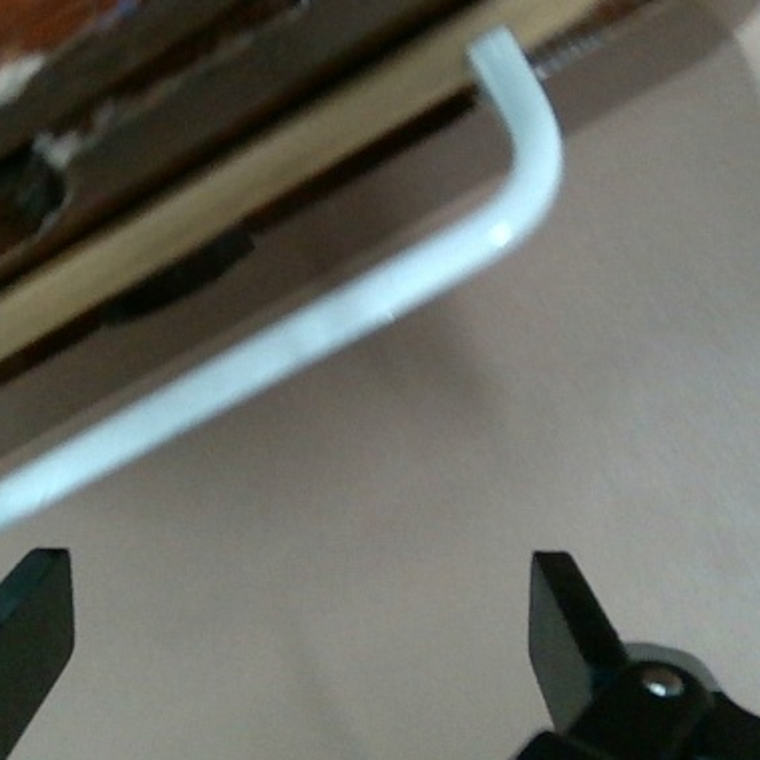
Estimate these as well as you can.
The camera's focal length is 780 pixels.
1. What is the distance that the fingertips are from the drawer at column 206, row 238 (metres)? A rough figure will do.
My estimate: 0.08m.
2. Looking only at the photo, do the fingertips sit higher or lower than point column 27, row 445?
The fingertips are lower in the photo.
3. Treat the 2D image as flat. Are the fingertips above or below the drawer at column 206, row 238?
The fingertips appear below the drawer at column 206, row 238 in the 2D image.
